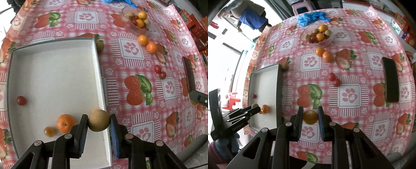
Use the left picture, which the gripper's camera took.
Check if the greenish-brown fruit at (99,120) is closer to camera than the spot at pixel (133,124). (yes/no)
yes
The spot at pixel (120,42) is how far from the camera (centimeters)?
approx. 28 cm
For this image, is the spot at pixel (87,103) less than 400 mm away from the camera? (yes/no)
yes
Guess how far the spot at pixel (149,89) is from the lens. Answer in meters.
approx. 0.27 m
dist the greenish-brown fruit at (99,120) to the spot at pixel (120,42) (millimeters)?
approx. 248 mm
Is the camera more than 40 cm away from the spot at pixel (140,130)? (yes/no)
no
